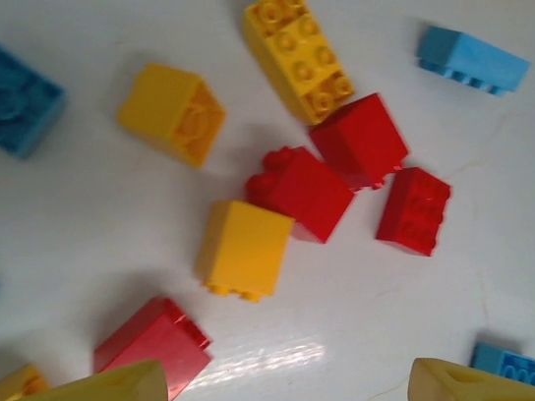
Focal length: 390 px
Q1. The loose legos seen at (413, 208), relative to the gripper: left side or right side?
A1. Right.

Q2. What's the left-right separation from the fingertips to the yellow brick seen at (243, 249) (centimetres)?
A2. Left by 1.9 cm.

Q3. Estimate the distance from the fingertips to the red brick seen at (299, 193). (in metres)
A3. ~0.106 m.

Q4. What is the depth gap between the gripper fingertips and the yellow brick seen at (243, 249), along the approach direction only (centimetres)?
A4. ~8.4 cm.

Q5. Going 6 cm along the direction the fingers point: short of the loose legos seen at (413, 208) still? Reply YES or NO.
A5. YES.

